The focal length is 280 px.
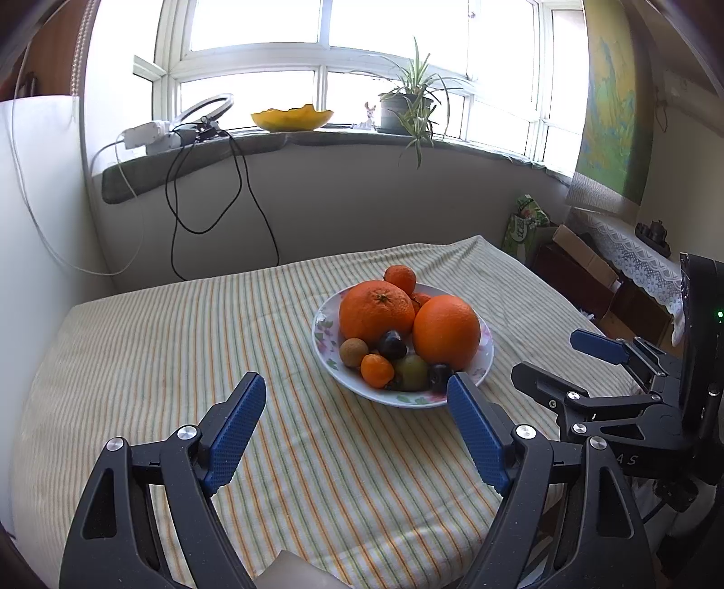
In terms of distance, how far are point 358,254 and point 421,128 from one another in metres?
0.301

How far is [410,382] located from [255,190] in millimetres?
492

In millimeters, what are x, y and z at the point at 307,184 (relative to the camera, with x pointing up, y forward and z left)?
(252, 553, 105)

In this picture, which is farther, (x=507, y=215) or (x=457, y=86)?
(x=457, y=86)

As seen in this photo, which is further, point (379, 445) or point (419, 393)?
point (419, 393)

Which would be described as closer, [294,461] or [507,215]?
[294,461]

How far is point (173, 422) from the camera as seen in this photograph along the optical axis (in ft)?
0.623

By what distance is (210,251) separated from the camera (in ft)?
1.791

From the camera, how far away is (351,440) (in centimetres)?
19.9

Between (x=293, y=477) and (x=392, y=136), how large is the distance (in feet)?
2.113

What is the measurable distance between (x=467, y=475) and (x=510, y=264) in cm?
38.4

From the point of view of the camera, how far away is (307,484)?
0.166 m

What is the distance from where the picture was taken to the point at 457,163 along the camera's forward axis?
641mm

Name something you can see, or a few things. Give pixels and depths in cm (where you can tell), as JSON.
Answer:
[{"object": "yellow bowl", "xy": [292, 119], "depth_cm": 47.7}, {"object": "potted plant", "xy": [405, 111], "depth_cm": 50.2}, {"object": "striped tablecloth", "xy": [181, 354], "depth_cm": 25.7}, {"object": "white floral plate", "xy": [484, 363], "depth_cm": 23.1}, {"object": "white panel", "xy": [56, 181]}, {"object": "green fruit", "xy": [412, 372], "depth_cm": 21.8}]

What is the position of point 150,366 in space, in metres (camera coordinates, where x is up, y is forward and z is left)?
(-0.070, 0.237, 0.225)

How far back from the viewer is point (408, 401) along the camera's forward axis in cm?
19.9

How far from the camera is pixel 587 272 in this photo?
2.013ft

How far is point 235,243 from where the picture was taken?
562 mm
